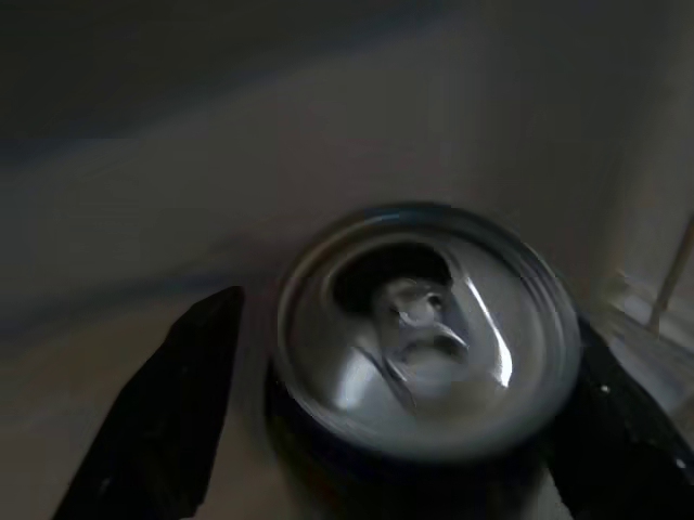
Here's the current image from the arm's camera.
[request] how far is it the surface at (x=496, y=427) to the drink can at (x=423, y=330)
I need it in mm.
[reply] 17 millimetres
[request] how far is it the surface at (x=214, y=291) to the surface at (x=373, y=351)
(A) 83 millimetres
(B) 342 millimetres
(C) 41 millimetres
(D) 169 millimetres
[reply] C
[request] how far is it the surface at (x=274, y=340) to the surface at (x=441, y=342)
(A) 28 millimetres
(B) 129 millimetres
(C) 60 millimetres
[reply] A
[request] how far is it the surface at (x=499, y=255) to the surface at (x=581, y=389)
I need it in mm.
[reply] 25 millimetres
